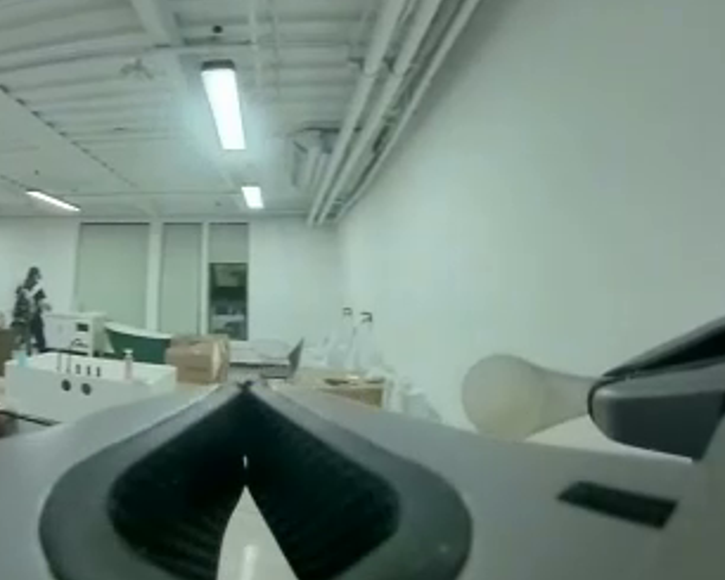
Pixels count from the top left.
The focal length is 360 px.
Q1. the surface at column 195, row 86 or the surface at column 415, row 190 nearer to camera
A: the surface at column 415, row 190
B: the surface at column 195, row 86
A1. B

Q2. the surface at column 136, row 129 or the surface at column 100, row 114 nearer to camera
A: the surface at column 100, row 114
B: the surface at column 136, row 129
A2. A

Q3. the surface at column 546, row 410 or the surface at column 226, row 207 nearer to camera
A: the surface at column 226, row 207
B: the surface at column 546, row 410
A3. B

Q4. Compute the norm of the vector from the surface at column 546, row 410 to the surface at column 136, row 129.
A: 11.61 m
B: 6.34 m
C: 3.46 m
D: 1.89 m
A4. C

Q5. what is distance between the surface at column 100, row 114 and the surface at column 195, row 86
A: 1.87 m
B: 1.14 m
A5. B

Q6. How far away from the viewer does the surface at column 240, row 226 sit?
A: 9.51 m
B: 4.45 m
C: 2.08 m
A6. B

Q7. From the surface at column 415, row 190, how far is the surface at column 226, row 207?
A: 4.61 m
B: 2.70 m
C: 1.58 m
A7. B

